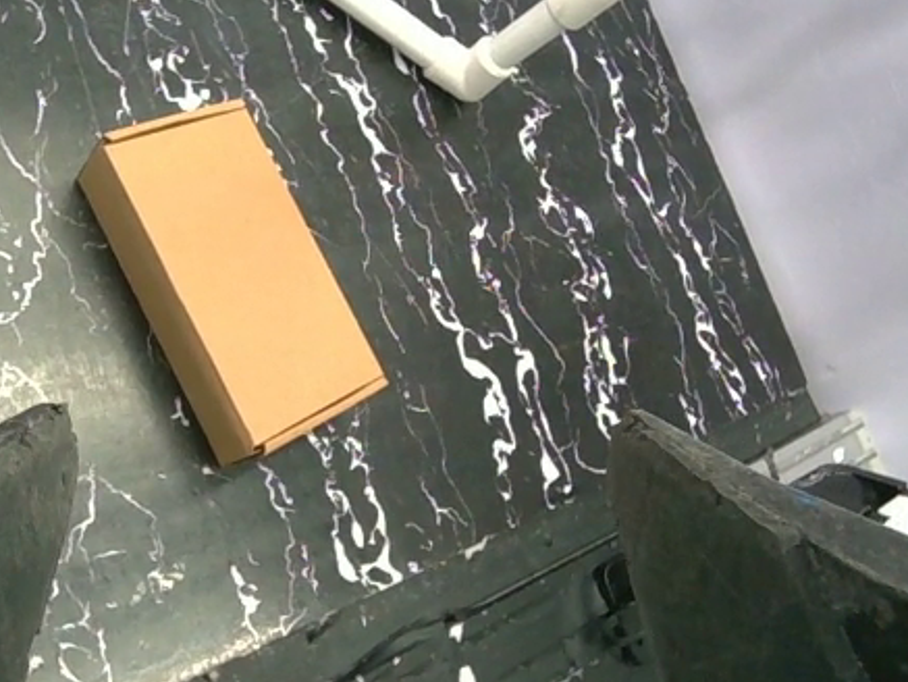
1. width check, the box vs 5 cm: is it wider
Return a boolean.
true
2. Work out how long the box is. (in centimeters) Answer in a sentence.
I'd guess 18.3 cm.
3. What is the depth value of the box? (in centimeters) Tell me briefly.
About 47.1 cm from the camera.
